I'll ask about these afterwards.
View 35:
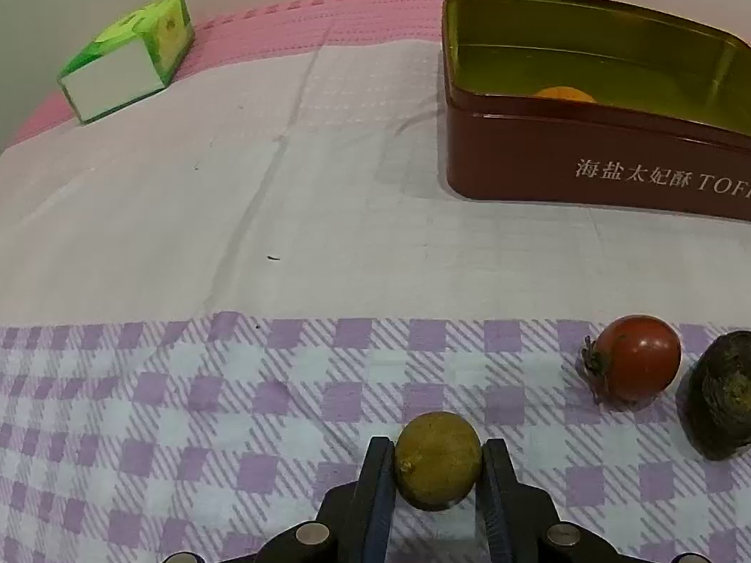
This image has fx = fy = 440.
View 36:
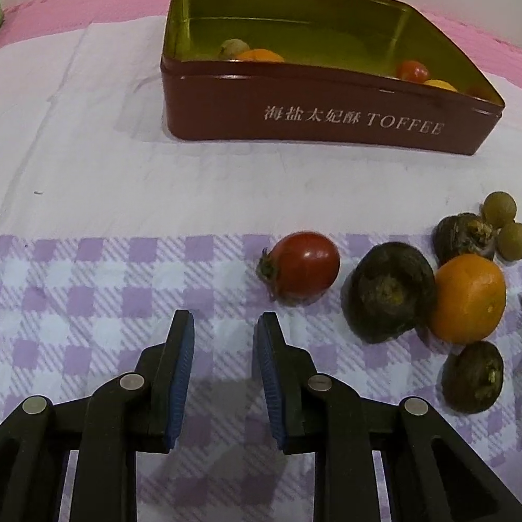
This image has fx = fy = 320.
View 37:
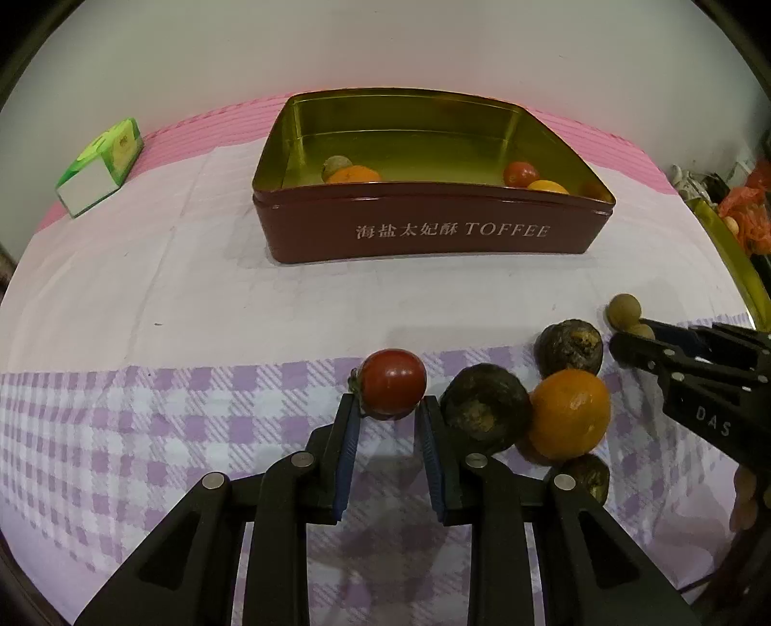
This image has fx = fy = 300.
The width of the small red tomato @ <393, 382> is 1.2 in.
